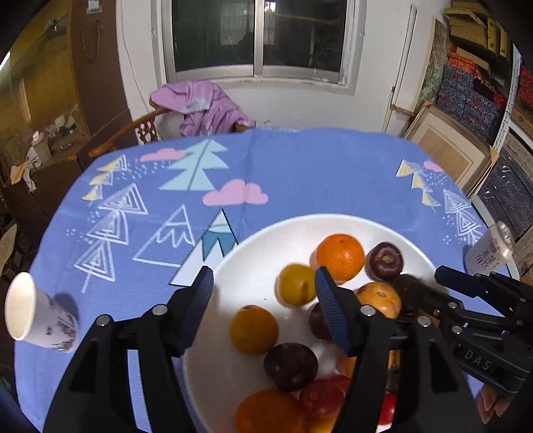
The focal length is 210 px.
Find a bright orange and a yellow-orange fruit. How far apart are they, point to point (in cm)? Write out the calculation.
Bright orange: pixel (340, 256), depth ≈ 16.3 cm
Yellow-orange fruit: pixel (295, 285), depth ≈ 15.3 cm
Gap across the image ≈ 4.4 cm
Depth gap = 16.3 - 15.3 = 1.0 cm
Distance = √(gap across the image² + depth gap²) = √(4.4² + 1.0²) = 4.5 cm
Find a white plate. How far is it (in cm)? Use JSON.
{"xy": [266, 246], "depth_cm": 19.0}
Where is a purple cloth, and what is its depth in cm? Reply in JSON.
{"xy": [203, 110], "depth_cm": 75.7}
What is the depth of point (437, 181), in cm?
32.5
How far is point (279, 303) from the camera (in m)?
0.17
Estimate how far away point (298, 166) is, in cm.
32.0
